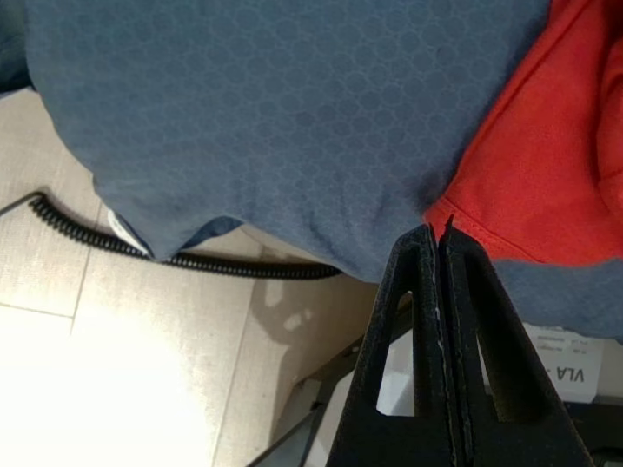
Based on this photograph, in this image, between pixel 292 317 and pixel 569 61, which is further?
pixel 292 317

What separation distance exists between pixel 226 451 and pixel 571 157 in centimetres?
64.5

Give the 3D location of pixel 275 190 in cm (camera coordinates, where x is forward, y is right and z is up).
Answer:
(22.8, -1.4, 1.6)

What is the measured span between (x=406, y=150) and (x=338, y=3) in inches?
2.07

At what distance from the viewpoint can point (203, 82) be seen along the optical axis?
19.7cm

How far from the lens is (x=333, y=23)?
181 millimetres

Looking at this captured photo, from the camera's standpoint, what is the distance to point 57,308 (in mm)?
683

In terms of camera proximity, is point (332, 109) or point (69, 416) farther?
point (69, 416)

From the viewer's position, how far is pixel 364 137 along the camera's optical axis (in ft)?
0.658

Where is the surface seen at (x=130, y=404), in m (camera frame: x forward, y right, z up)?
(0.703, -0.213, -0.206)

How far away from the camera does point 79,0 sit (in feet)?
0.619

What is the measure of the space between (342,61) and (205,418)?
0.616 metres

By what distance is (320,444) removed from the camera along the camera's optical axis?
21.04 inches

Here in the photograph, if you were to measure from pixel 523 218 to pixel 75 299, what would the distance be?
599mm

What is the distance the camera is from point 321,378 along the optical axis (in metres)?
0.544

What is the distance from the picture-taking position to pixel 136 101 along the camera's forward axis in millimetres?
209

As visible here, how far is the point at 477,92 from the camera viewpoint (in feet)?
0.613

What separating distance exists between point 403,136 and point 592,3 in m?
0.071

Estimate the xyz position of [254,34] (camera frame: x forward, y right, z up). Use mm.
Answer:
(184, -17, 61)

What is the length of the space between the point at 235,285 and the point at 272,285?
0.043 m

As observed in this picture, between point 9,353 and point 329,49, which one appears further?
point 9,353
